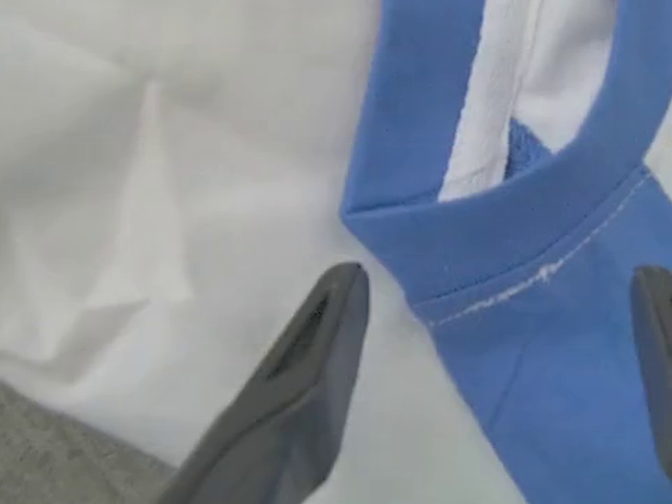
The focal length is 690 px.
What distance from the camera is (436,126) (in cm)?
11.6

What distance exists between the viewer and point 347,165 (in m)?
0.121

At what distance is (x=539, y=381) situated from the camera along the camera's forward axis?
0.117 meters

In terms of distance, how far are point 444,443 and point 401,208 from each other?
41mm

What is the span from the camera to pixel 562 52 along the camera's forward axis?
0.380 ft

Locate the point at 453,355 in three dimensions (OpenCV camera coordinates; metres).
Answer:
(0.020, 0.018, 0.121)

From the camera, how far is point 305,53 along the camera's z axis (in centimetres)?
11.9

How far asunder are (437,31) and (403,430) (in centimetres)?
6.9

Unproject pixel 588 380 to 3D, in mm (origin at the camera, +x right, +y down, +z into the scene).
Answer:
(43, 23, 116)

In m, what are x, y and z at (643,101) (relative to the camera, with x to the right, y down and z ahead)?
(0.055, -0.027, 0.116)

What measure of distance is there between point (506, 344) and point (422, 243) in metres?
0.024

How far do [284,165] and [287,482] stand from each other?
0.180ft

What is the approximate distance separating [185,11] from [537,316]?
7.6 centimetres

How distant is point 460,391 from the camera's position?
0.121m

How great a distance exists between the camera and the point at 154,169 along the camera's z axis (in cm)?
11.4

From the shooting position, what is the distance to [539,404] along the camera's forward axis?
11.7cm

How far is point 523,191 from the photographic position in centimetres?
11.1
